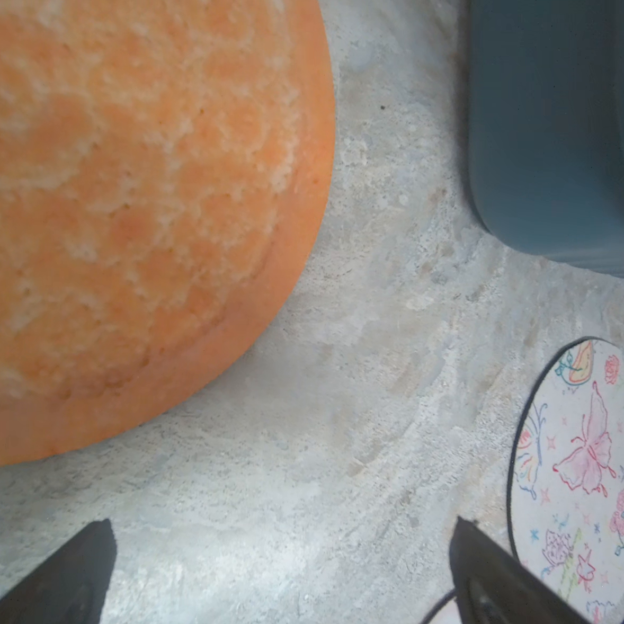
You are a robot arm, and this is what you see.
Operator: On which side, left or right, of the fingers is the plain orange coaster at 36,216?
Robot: left
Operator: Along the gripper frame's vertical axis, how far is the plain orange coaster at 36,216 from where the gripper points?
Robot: up by 70 mm
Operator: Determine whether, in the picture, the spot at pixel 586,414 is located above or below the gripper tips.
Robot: above
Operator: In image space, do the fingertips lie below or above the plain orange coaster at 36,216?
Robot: below
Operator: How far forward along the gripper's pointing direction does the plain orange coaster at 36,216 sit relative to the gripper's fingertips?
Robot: ~31 mm
